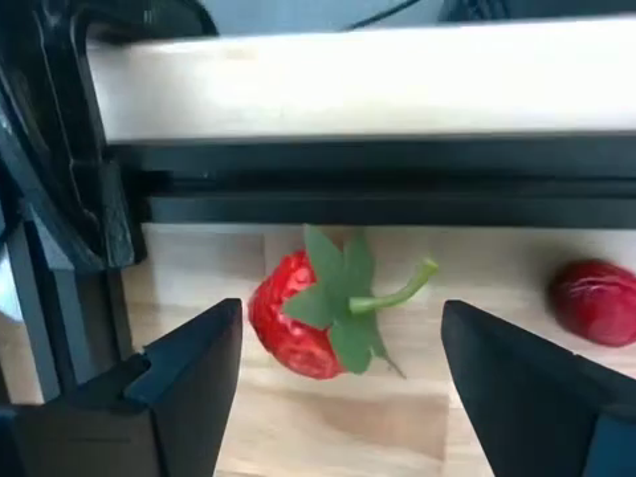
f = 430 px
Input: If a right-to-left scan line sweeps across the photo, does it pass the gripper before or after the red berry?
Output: after
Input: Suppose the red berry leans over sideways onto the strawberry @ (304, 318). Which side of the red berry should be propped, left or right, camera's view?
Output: left
